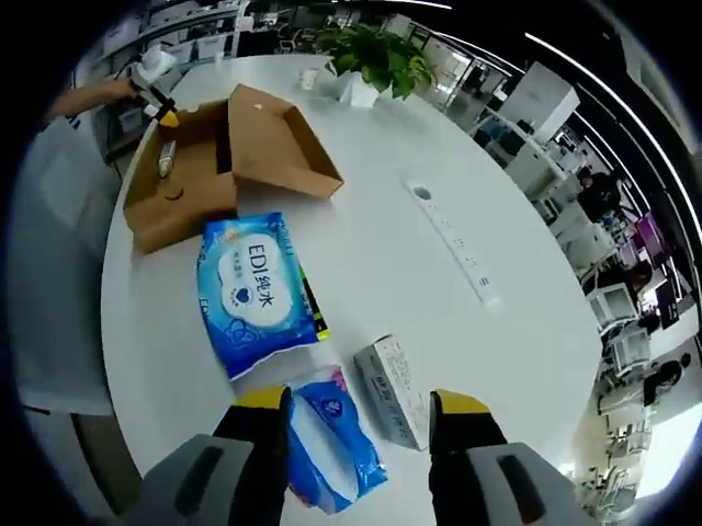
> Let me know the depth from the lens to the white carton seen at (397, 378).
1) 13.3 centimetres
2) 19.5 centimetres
2) 19.5 centimetres
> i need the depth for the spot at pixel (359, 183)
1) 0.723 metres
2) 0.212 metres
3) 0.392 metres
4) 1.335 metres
3) 0.392 metres
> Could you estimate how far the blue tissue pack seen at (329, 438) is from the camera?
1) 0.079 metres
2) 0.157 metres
2) 0.157 metres
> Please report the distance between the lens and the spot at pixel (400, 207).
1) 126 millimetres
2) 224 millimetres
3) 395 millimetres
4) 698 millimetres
3) 395 millimetres
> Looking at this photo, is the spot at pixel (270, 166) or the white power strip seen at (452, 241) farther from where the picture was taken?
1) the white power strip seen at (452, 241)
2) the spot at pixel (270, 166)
1) the white power strip seen at (452, 241)
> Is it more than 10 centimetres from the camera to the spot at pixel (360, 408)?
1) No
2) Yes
2) Yes
